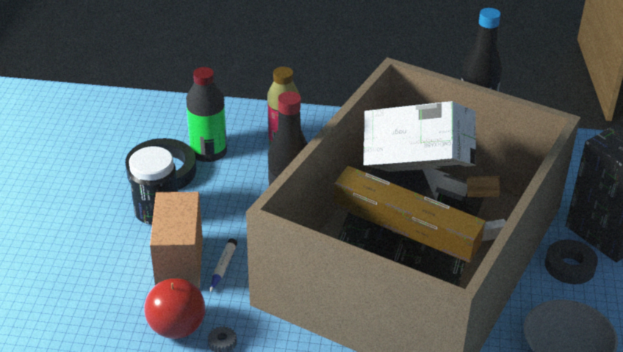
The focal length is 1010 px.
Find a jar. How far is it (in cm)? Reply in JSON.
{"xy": [150, 180], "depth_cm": 142.3}
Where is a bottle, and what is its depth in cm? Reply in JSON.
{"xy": [206, 117], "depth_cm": 153.9}
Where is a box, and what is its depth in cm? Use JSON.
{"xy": [420, 137], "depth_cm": 131.7}
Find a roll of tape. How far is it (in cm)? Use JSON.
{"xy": [569, 270], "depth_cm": 139.4}
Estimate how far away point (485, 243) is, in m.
1.46
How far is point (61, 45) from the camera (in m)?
2.98
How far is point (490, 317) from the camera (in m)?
1.29
